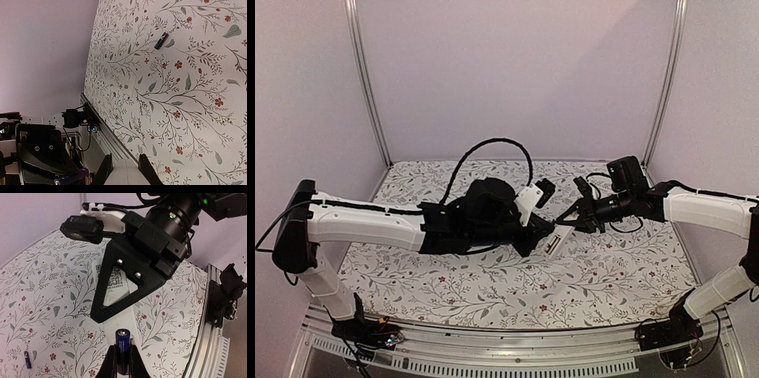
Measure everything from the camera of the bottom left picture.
Along the camera's viewing axis, the metal rail @ 198,341 is 29.4 centimetres out.
Ranking the point at 106,319 and the point at 158,242 by depth, the farther comes out as the point at 106,319.
Comparing how far the point at 145,314 and the dark blue battery @ 123,349 are from the camera, the nearer is the dark blue battery @ 123,349.
